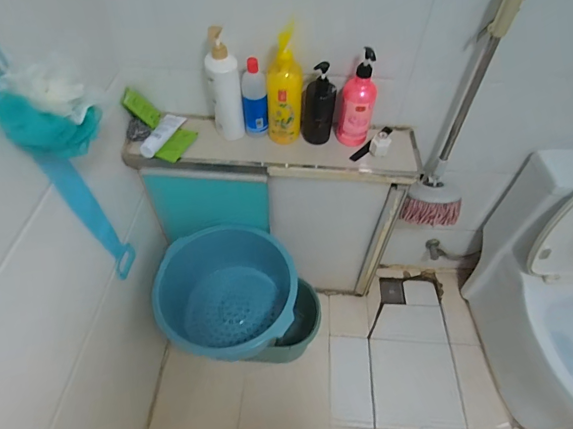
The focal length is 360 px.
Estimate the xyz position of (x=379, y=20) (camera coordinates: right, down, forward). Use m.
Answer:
(0.209, -0.438, 0.821)

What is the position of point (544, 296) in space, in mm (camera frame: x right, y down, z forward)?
(754, 239, 1056)

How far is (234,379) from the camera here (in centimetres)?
122.4

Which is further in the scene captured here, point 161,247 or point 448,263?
point 448,263

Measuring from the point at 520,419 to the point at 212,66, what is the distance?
1.461 metres

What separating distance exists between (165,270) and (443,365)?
101.9 cm

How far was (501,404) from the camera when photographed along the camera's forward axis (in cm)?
119.7

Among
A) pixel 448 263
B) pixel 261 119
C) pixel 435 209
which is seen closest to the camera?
pixel 261 119

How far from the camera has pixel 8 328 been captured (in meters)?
0.583

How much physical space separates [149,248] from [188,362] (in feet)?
1.403

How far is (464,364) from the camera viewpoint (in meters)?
1.289

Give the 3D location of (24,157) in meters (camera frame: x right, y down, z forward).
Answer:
(-0.425, -0.093, 0.592)

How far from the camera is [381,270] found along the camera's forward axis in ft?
5.053

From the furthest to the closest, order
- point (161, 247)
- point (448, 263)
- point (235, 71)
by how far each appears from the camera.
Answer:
point (448, 263) > point (161, 247) > point (235, 71)

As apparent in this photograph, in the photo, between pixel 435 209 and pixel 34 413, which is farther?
pixel 435 209

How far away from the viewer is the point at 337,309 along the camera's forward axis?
139.9cm

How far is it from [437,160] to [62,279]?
36.32 inches

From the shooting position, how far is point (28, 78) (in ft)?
1.715

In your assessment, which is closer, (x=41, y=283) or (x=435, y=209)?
(x=41, y=283)

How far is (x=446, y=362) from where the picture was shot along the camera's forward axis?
4.265 feet

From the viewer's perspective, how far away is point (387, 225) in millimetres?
1052

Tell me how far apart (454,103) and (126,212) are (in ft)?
2.851

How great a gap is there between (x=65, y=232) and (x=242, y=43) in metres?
0.658
